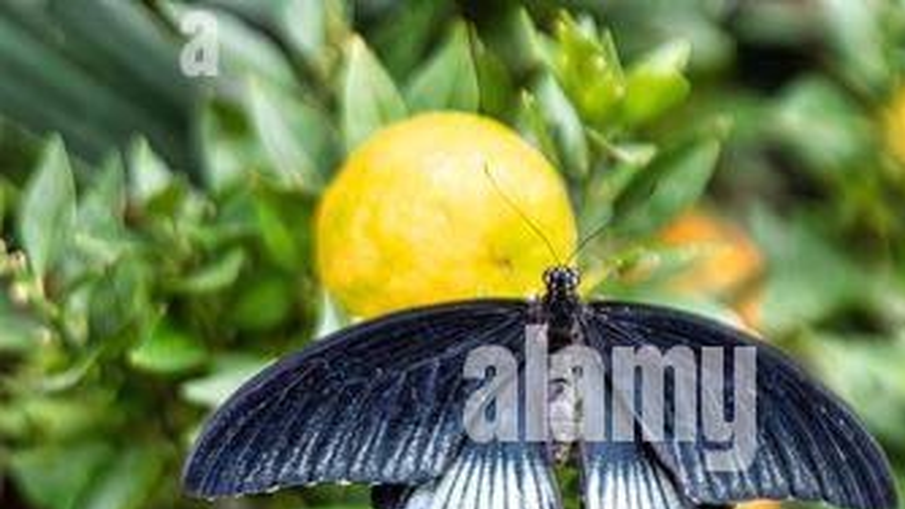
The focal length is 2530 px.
What's the depth to the black butterfly located at column 510, row 477, in m? The camera is separated from the black butterfly located at column 510, row 477 by 0.423m.
What's the depth to the spot at pixel column 648, row 456, in m? The camera is separated from the spot at pixel column 648, row 456 by 0.428m.
What's the depth to the lemon, in m? The camera is separated from the lemon by 0.430m.
What's the depth to the spot at pixel column 456, row 402, in m? The camera is separated from the spot at pixel column 456, row 402 by 0.425m.
What's the depth to the spot at pixel column 760, row 467, in m? The camera is separated from the spot at pixel column 760, row 467 by 0.425m.
What's the depth to the spot at pixel column 107, row 407, in m? The camera is separated from the spot at pixel column 107, row 407 by 0.506m.
